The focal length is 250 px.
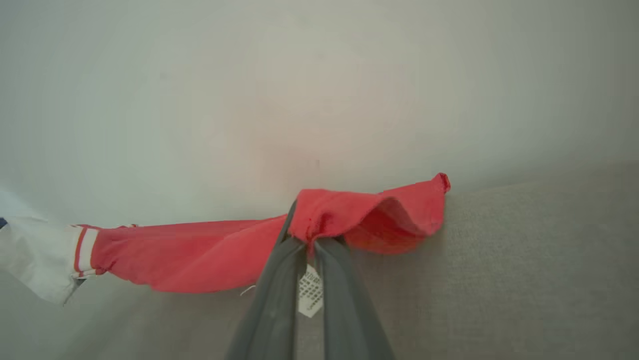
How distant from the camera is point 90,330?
0.38 metres

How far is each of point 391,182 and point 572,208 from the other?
9.94 inches

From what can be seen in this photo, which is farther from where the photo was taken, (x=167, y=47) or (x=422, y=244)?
(x=167, y=47)

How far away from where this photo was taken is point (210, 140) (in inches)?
18.47

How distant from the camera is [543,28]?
0.27 meters

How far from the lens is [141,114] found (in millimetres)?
468

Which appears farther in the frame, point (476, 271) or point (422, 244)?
point (422, 244)

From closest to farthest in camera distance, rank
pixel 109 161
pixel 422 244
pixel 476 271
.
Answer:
pixel 476 271
pixel 422 244
pixel 109 161

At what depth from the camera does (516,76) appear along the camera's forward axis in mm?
300

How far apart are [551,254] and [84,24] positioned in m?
0.70

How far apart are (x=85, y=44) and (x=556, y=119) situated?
0.76 m

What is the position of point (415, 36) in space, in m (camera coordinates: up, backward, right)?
(0.204, -0.301, 0.120)

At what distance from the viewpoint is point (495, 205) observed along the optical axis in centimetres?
24.2

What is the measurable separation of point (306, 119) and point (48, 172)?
2.594 feet

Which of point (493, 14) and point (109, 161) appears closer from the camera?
point (493, 14)

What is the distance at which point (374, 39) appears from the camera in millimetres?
313

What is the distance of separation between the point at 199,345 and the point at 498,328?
0.888 ft

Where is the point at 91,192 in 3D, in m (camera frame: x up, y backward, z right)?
(0.019, -0.663, -0.641)

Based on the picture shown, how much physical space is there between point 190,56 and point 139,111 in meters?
0.18

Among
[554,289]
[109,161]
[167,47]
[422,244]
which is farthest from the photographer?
[109,161]

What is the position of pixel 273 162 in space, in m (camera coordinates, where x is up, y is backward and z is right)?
(0.070, -0.467, -0.089)

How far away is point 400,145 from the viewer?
15.40 inches

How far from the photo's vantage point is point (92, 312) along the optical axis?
0.42 metres
